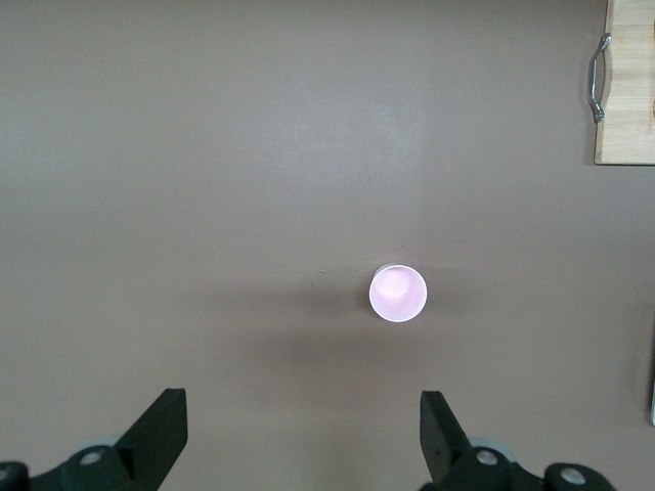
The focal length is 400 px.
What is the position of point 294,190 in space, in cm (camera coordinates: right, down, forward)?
(-5.4, -8.8, 59.1)

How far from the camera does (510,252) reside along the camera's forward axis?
0.59 meters

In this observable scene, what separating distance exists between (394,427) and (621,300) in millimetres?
400

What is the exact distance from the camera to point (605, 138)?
1.843ft

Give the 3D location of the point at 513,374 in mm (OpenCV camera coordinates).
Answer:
(286, 196, 618)

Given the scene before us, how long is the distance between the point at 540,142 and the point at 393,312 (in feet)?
1.07

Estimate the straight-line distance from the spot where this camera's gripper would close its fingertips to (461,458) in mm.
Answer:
73

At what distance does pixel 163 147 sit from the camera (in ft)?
1.93

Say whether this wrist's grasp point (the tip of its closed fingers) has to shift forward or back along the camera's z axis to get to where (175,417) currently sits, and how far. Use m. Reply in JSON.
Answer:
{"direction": "back", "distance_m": 0.024}

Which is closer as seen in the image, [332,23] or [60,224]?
[332,23]

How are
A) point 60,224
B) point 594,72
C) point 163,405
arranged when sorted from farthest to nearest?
point 60,224 → point 594,72 → point 163,405

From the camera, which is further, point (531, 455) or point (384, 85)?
point (531, 455)

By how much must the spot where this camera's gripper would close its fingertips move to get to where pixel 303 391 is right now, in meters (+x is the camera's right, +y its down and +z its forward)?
(-0.033, 0.163, 0.467)

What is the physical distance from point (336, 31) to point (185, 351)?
533mm

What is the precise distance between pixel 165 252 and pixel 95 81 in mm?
270

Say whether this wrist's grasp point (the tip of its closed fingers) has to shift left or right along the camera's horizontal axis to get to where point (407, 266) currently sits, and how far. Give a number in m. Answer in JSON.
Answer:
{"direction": "right", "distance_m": 0.127}

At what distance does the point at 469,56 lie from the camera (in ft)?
1.84

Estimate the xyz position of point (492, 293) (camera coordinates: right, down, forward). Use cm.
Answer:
(24.7, 6.6, 60.3)

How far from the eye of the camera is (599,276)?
0.59m

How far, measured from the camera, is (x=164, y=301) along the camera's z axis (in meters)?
0.62

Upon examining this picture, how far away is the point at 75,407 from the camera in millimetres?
645

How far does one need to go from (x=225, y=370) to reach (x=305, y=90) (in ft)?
1.47

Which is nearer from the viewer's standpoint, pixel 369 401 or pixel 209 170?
pixel 209 170

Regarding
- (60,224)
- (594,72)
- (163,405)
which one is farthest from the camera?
(60,224)

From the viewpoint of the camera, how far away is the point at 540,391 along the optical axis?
0.62m

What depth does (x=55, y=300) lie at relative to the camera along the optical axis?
62.3 centimetres

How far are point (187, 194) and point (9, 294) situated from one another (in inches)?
13.11
